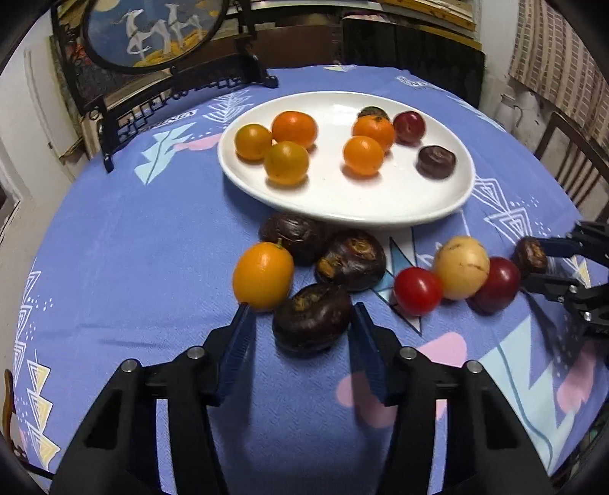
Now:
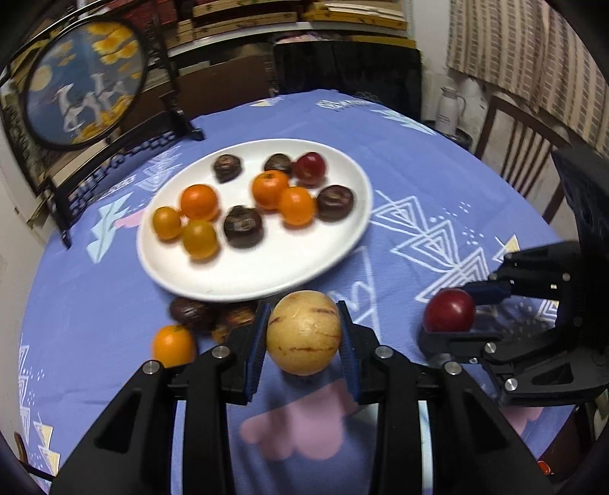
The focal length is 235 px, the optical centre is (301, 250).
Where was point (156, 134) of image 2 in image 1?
[224, 75]
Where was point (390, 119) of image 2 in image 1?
[465, 108]
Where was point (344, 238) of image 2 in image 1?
[453, 193]
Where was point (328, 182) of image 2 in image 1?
[424, 144]
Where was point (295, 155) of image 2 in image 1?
[391, 112]
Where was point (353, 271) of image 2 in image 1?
[455, 228]
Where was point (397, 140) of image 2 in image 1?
[475, 127]
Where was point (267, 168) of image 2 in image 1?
[363, 117]
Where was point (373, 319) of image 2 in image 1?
hidden
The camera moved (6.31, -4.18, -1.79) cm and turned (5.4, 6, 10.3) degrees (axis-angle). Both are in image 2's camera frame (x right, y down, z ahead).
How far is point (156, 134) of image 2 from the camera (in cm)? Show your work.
In image 1: (224, 75)
Lens distortion: too large to triangulate
Depth by eye ≈ 41.5 cm
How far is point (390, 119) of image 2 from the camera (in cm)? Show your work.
In image 1: (465, 108)
Lens distortion: too large to triangulate
Depth by eye ≈ 40.3 cm
